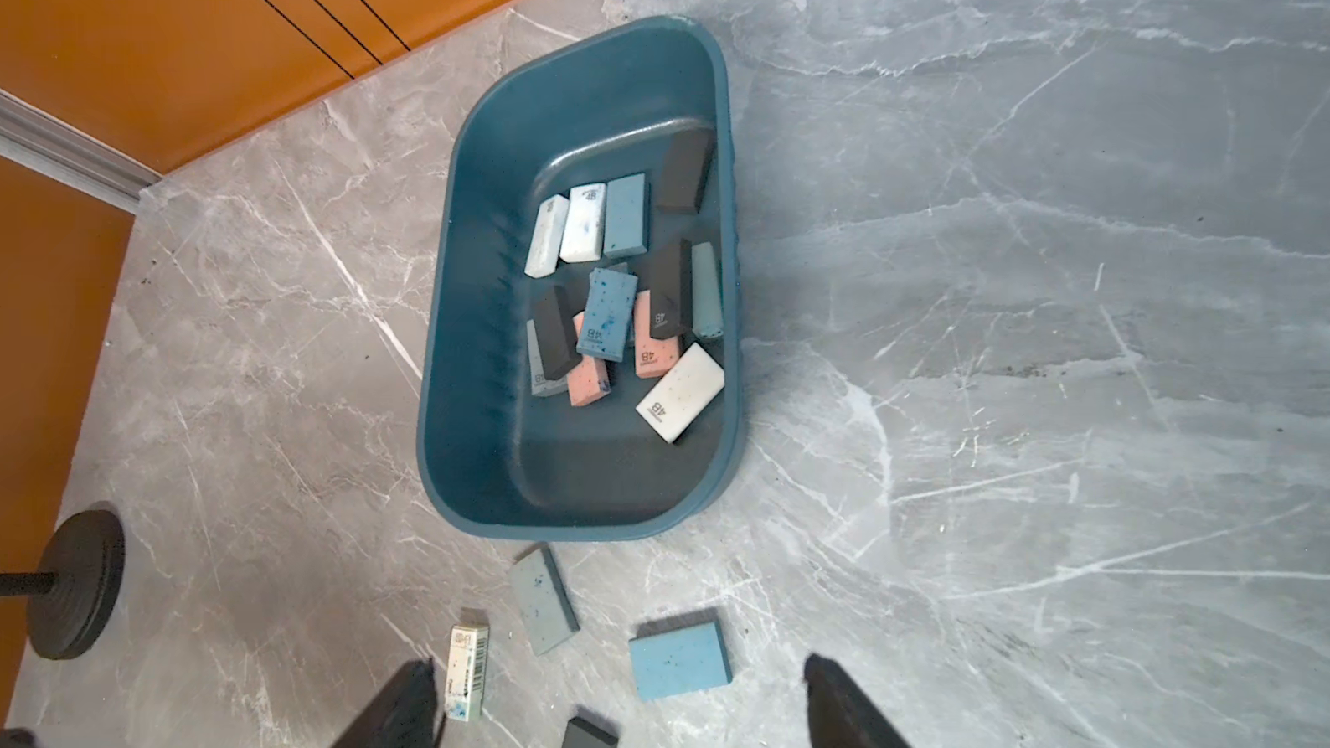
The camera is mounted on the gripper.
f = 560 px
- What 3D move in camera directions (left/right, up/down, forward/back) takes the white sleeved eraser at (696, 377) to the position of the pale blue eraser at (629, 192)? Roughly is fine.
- 32 mm to the left, then 101 mm up, then 51 mm forward.
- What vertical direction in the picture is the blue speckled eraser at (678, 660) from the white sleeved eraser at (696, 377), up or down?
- Down.
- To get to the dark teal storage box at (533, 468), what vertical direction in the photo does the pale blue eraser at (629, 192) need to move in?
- Down.
